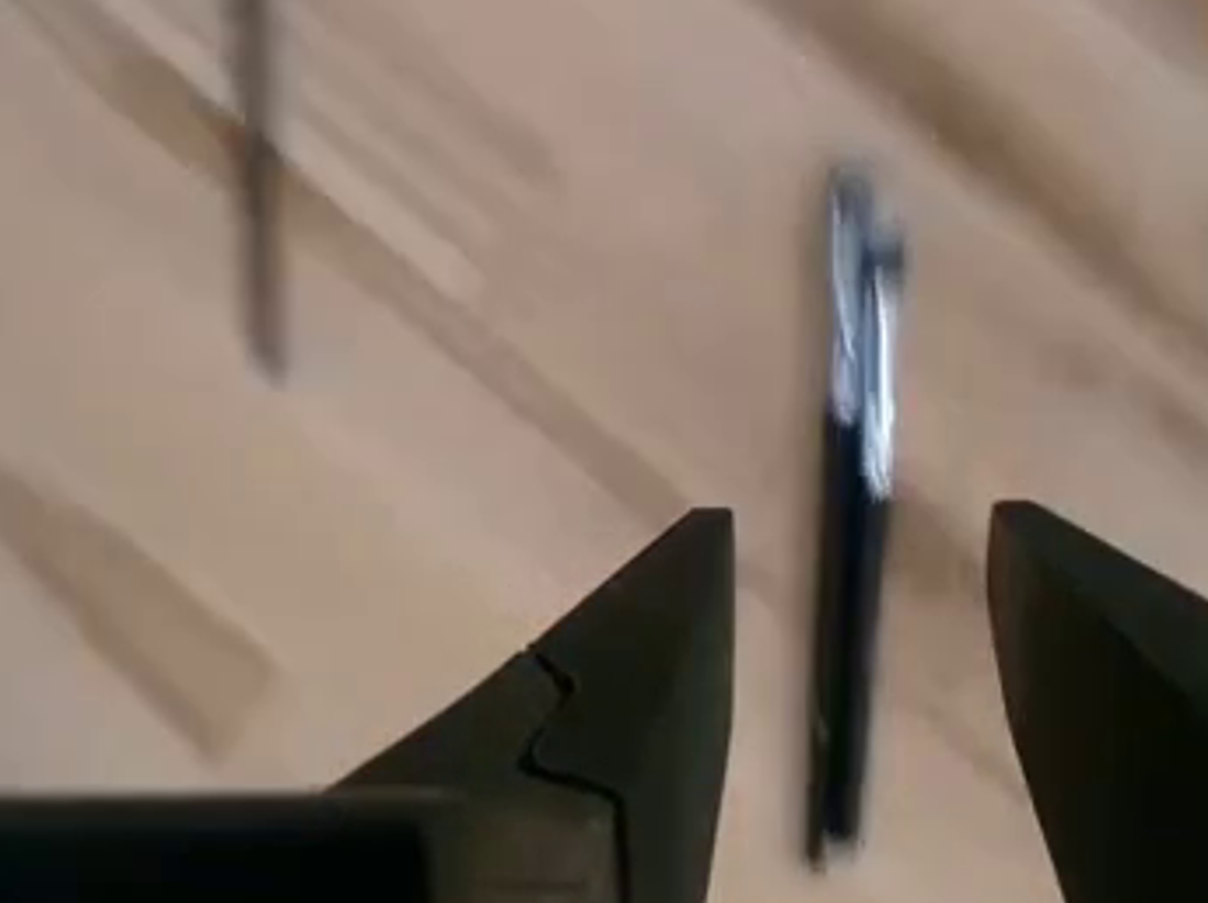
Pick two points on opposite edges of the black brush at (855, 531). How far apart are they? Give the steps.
Actual size ≈ 14.5 cm
Opposite edges: (847, 849), (866, 174)
Size in pixels = sqrt((866 - 847)^2 + (849 - 174)^2) = 675 px
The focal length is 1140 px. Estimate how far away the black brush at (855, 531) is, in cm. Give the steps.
Distance from the camera = focal length * actual size / size in pixels = 1140 * 14.5 / 675 = 24.5 cm
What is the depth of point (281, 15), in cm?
23.7
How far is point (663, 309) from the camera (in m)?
0.237
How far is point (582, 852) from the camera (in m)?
0.051
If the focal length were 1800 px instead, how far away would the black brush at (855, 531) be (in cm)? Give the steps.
Distance from the camera = focal length * actual size / size in pixels = 1800 * 14.5 / 675 = 38.7 cm
